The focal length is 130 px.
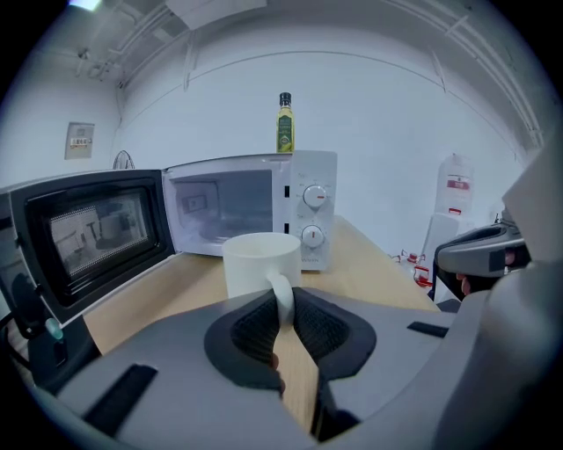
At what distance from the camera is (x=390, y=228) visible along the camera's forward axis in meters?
0.84

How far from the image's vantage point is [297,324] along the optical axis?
0.09 metres

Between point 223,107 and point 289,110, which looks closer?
point 289,110

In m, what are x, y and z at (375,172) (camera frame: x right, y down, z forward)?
(0.654, -0.365, 0.791)

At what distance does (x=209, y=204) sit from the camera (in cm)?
50.7

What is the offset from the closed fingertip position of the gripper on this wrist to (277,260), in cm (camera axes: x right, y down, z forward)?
(-1.2, -2.2, 0.2)

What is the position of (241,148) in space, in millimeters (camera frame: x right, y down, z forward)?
(-300, -563, 878)

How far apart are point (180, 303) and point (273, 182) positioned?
29.5cm

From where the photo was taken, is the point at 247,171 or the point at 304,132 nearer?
the point at 247,171

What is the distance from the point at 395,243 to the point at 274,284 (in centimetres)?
117.1

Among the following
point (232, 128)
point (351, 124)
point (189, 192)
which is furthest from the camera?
point (232, 128)

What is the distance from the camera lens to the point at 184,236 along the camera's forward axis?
1.124 ft

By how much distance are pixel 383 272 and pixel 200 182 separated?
2.030 feet

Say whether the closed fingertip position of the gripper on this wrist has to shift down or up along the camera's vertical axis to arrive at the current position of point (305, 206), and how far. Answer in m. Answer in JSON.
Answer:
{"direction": "up", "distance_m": 0.086}

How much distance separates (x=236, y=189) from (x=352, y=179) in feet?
2.49

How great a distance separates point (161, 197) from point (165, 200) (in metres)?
0.02

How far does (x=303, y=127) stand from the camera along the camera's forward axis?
0.80 metres

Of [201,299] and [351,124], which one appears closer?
[201,299]

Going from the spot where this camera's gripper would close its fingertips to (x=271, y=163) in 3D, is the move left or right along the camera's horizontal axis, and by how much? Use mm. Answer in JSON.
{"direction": "left", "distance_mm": 30}

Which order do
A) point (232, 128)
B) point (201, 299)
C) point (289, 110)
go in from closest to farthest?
point (201, 299), point (289, 110), point (232, 128)

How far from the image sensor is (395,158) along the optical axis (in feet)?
2.42

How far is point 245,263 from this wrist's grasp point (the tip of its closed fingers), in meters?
0.04

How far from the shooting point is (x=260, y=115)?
80.2 centimetres

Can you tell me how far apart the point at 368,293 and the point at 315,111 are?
3.556 feet

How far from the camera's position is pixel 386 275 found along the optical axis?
0.859 feet

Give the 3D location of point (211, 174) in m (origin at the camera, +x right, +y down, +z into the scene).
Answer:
(-0.161, -0.114, 0.272)

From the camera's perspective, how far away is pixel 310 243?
242mm
